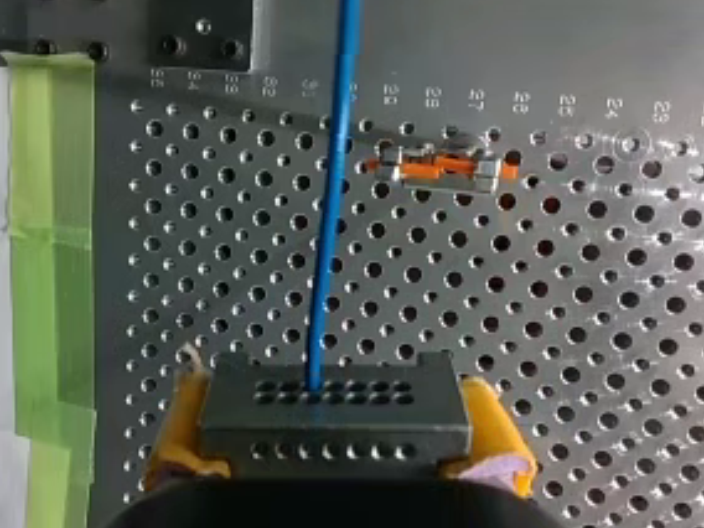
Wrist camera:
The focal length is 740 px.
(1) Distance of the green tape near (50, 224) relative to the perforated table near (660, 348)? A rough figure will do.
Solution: 13 inches.
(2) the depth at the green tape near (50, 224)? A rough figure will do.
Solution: 16 inches.
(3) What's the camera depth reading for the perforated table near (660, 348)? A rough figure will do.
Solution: 14 inches.
